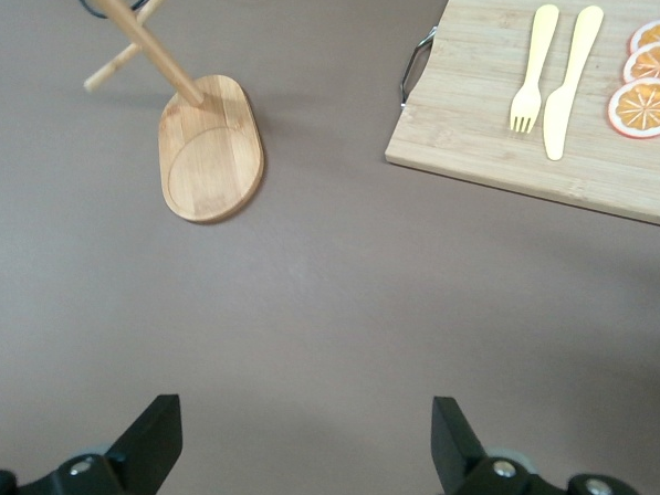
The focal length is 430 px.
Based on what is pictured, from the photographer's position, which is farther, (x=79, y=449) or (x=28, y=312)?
(x=28, y=312)

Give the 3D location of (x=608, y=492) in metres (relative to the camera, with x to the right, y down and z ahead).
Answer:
(0.062, 0.054, 0.092)

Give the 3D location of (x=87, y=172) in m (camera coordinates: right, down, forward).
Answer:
(-0.343, -0.105, 0.608)

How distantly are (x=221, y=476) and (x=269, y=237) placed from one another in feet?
0.81

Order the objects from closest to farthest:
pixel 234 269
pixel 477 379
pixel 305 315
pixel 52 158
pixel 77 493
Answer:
1. pixel 77 493
2. pixel 477 379
3. pixel 305 315
4. pixel 234 269
5. pixel 52 158

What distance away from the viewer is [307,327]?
433 millimetres

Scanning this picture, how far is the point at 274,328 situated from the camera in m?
0.44

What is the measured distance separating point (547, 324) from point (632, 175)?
15.2 cm

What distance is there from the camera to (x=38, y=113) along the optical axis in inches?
27.10

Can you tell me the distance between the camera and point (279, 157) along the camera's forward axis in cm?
51.4

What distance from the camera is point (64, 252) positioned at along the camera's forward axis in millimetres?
570

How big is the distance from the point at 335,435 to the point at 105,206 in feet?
1.39

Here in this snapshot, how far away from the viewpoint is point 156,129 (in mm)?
594

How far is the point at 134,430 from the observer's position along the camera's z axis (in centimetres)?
12.2

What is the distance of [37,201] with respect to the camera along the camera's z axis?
61.9 cm

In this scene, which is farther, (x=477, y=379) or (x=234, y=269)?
(x=234, y=269)

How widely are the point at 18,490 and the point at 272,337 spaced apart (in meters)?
0.34

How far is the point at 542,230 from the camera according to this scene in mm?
397

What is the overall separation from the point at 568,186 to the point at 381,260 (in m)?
0.18

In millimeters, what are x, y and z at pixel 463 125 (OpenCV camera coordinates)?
(137, -125, 439)

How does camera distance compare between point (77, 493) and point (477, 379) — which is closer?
point (77, 493)

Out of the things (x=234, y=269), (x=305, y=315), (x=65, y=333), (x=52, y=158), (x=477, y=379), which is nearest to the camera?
(x=477, y=379)

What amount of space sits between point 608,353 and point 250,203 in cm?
38.5
